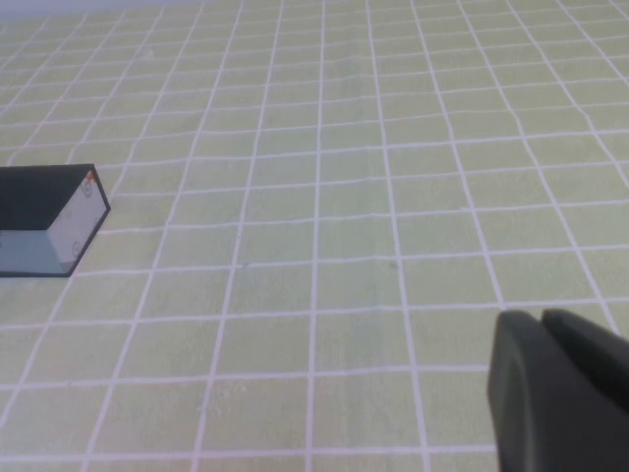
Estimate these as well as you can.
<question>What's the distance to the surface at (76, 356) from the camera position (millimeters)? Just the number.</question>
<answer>317</answer>
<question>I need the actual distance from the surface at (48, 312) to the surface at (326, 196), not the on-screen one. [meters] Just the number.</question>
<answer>0.187</answer>
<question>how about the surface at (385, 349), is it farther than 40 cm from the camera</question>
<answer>no</answer>
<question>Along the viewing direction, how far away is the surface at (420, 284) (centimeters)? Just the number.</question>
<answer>32.7</answer>
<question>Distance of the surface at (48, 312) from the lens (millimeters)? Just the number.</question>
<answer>345</answer>
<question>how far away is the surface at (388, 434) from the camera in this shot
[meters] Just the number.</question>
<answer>0.263</answer>
